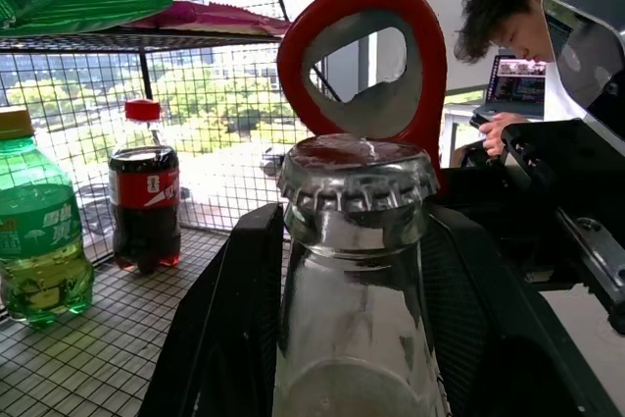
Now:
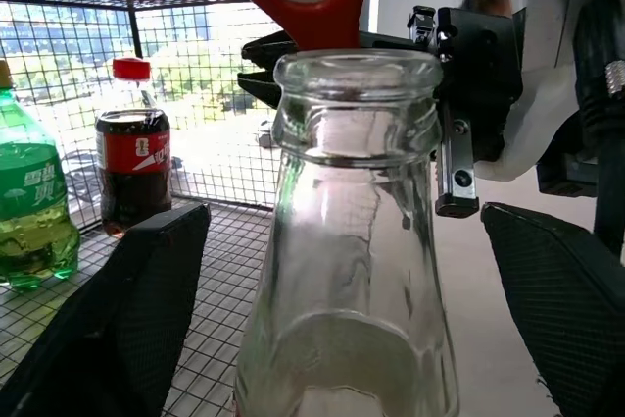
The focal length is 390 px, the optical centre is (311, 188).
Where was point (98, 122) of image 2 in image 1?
[111, 160]
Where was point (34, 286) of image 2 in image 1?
[51, 321]
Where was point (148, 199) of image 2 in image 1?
[158, 233]
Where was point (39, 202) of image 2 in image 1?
[57, 241]
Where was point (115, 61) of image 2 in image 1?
[127, 103]
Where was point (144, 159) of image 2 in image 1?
[155, 195]
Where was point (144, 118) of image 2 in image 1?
[154, 155]
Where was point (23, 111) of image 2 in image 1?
[41, 153]
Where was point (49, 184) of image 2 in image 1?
[66, 224]
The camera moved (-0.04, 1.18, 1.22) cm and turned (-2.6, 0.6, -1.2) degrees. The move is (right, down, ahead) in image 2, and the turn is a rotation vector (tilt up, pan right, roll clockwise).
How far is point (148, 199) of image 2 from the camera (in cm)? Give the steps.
Same point in image 1: (158, 233)
Lens distortion: small
With the camera's turn undone = (158, 233) rotated by (2.6, -0.6, 1.2) degrees = (153, 212)
Parallax in y = 212 - 199 = 13 px
Pixels from centre = 212 - 188 = 24 px
Depth = (focal length · move down - pixels from centre · move ahead) / parallax = (390 · 1.18 - 24 · 1.22) / 13 = (460.2 - 29.28) / 13 = 430.92 / 13 = 33.1 cm
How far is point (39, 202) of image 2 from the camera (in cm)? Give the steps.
Same point in image 1: (57, 241)
Lens distortion: small
With the camera's turn undone = (57, 241) rotated by (2.6, -0.6, 1.2) degrees = (52, 218)
Parallax in y = 218 - 202 = 16 px
Pixels from centre = 218 - 188 = 30 px
Depth = (focal length · move down - pixels from centre · move ahead) / parallax = (390 · 1.18 - 30 · 1.22) / 16 = (460.2 - 36.6) / 16 = 423.6 / 16 = 26.5 cm
